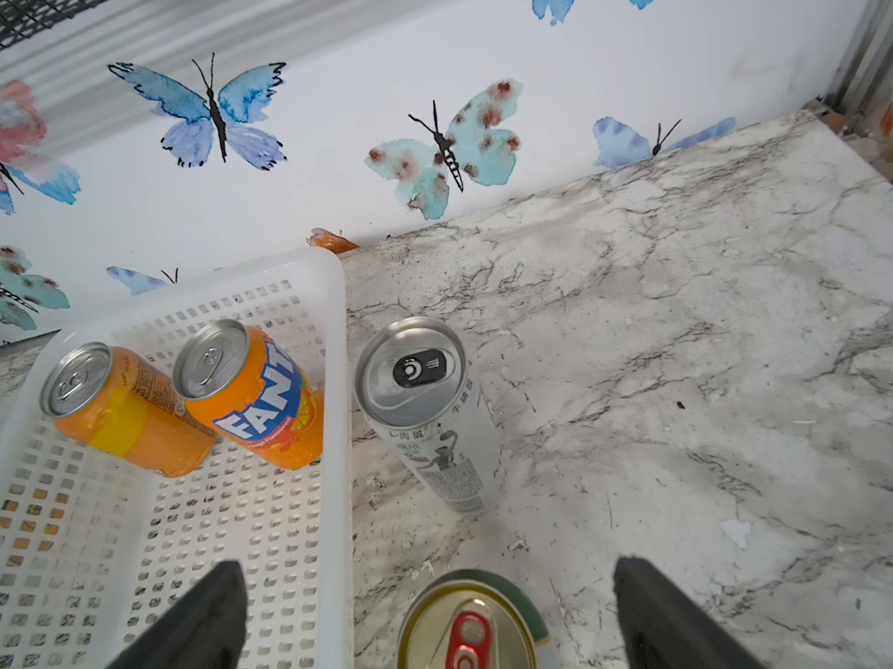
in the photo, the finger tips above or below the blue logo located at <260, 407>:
below
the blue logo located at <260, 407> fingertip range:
20 cm
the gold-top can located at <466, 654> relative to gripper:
right: 2 cm / down: 8 cm / forward: 3 cm
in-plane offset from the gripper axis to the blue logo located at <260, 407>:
left: 10 cm / down: 6 cm
